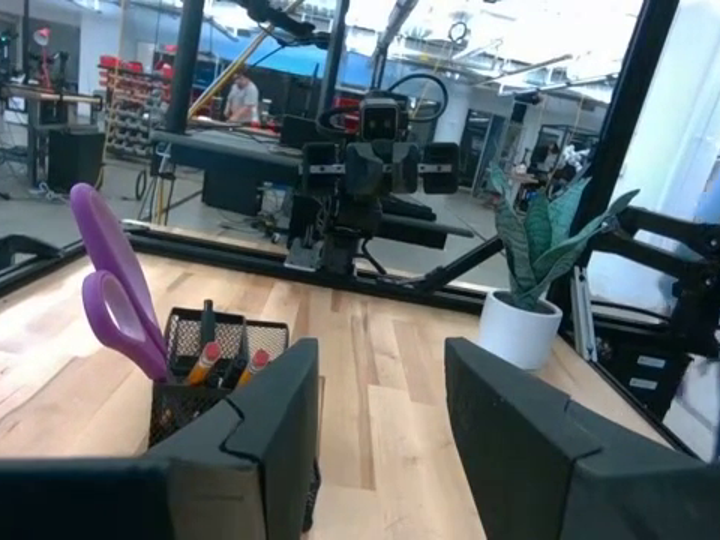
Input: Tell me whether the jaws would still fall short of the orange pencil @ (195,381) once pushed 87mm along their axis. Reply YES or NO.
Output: YES
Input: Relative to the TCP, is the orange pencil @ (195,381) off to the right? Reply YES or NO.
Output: NO
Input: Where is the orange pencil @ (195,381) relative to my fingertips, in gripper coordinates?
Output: left 91mm; down 93mm; forward 137mm
